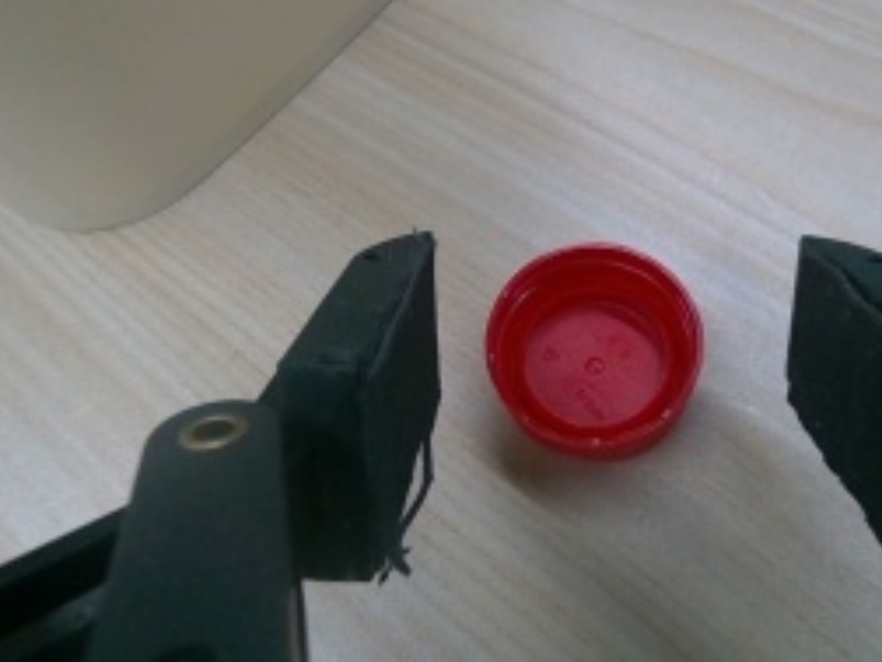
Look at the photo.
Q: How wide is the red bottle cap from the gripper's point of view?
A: 1.3 inches
